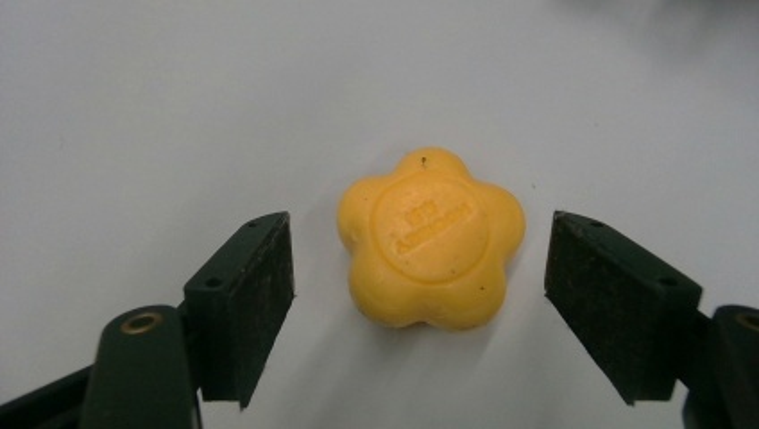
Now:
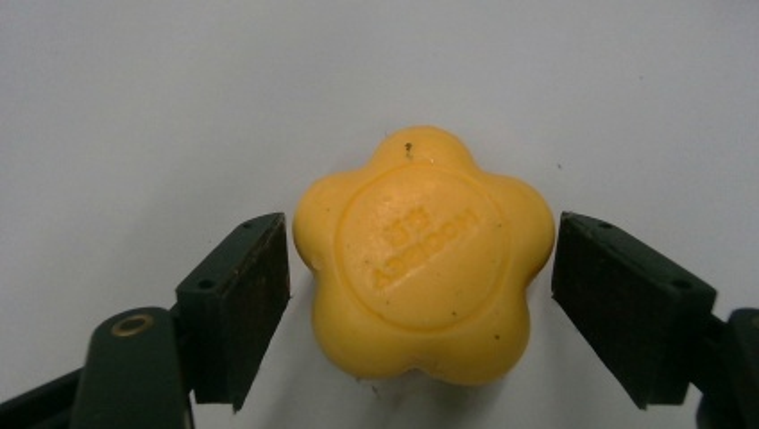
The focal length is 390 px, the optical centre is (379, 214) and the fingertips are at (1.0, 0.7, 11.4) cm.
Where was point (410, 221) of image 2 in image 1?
[424, 209]
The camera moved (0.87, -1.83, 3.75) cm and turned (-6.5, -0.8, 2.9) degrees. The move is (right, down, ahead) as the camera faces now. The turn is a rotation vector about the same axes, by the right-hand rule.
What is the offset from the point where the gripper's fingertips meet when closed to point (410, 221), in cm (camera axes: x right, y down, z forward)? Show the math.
Match in image 1: (424, 209)
Lens distortion: small
Corrected for the turn = (424, 209) rotated by (6.5, 0.8, -2.9) degrees = (428, 162)
Disparity in y = 162 - 221 = -59 px
Pixels from centre = 162 - 214 = -52 px
Depth = (focal length * move down - pixels from centre * move ahead) / disparity = (390 * (-1.83) - (-52) * 3.75) / (-59) = (-713.7 - (-195)) / (-59) = -518.7 / (-59) = 8.8 cm
Right of the camera = (x - centre x) * depth / focal length = (410 - 379) * 8.8 / 390 = 0.7 cm
Down from the camera = (y - centre y) * depth / focal length = (221 - 214) * 8.8 / 390 = 0.2 cm
Offset = (right, down, depth) - fingertips = (0.7, 0.2, 8.8) - (1.0, 0.7, 11.4) = (-0.3, -0.5, -2.6) cm
Between the fingers? maybe
